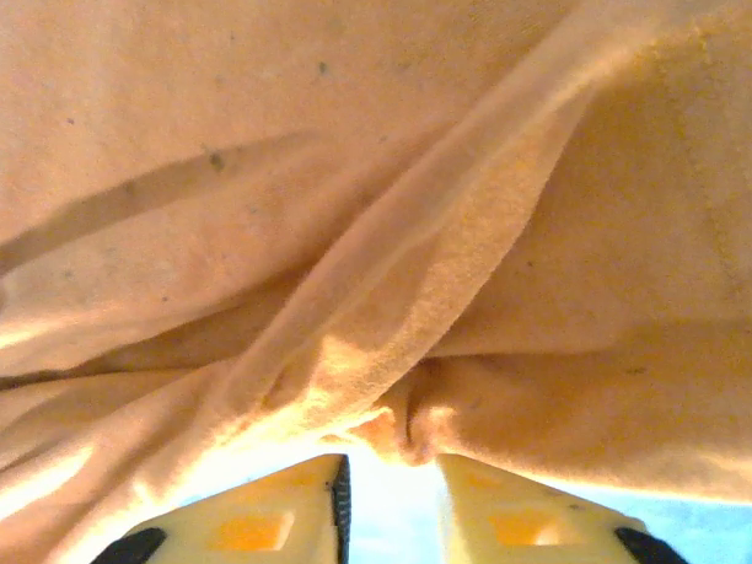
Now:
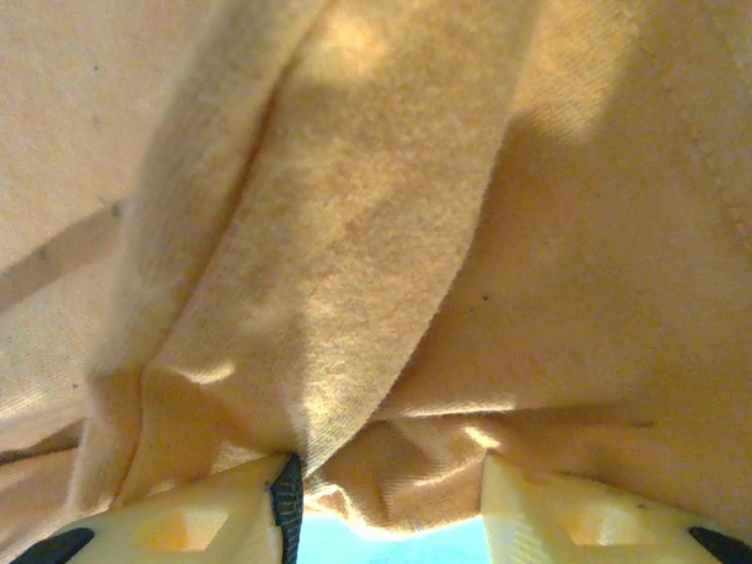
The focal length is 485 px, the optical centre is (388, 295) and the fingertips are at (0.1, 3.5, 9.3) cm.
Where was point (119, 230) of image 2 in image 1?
[216, 175]
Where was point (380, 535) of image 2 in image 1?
[396, 461]
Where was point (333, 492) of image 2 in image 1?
[377, 416]
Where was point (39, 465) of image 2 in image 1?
[76, 386]
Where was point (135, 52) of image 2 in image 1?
[272, 32]
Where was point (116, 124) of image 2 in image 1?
[236, 86]
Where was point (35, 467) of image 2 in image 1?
[74, 388]
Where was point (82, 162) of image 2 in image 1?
[195, 113]
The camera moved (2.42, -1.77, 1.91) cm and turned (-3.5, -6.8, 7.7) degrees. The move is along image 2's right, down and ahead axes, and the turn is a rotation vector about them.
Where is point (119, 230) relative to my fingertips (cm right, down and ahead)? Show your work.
Same point in image 1: (216, 175)
Lens distortion: small
Without the rotation = (216, 175) rotated by (3.5, 6.8, -7.7) degrees = (260, 168)
Disparity in x = 260 - 119 = 141 px
Pixels from centre = 260 - 388 = -128 px
Depth = (focal length * move right - pixels from centre * move ahead) / disparity = (485 * 2.42 - (-128) * 1.91) / 141 = (1173.7 - (-244.48)) / 141 = 1418.18 / 141 = 10.1 cm
Right of the camera = (x - centre x) * depth / focal length = (119 - 388) * 10.1 / 485 = -5.6 cm
Down from the camera = (y - centre y) * depth / focal length = (230 - 295) * 10.1 / 485 = -1.4 cm
Offset = (right, down, depth) - fingertips = (-5.6, -1.4, 10.1) - (0.1, 3.5, 9.3) = (-5.7, -4.9, 0.8) cm
Is that point where the fingertips would close? no
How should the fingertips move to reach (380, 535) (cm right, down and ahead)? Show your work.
Same point in image 1: (396, 461)
Lens distortion: small
Without the rotation = (396, 461) rotated by (3.5, 6.8, -7.7) degrees = (473, 424)
Disparity in y = 424 - 535 = -111 px
Pixels from centre = 424 - 295 = 129 px
Depth = (focal length * move down - pixels from centre * move ahead) / disparity = (485 * (-1.77) - 129 * 1.91) / (-111) = (-858.45 - 246.39) / (-111) = -1104.84 / (-111) = 10.0 cm
Right of the camera = (x - centre x) * depth / focal length = (380 - 388) * 10.0 / 485 = -0.2 cm
Down from the camera = (y - centre y) * depth / focal length = (535 - 295) * 10.0 / 485 = 4.9 cm
Offset = (right, down, depth) - fingertips = (-0.2, 4.9, 10.0) - (0.1, 3.5, 9.3) = (-0.3, 1.4, 0.7) cm
Is that point where the fingertips would close? maybe
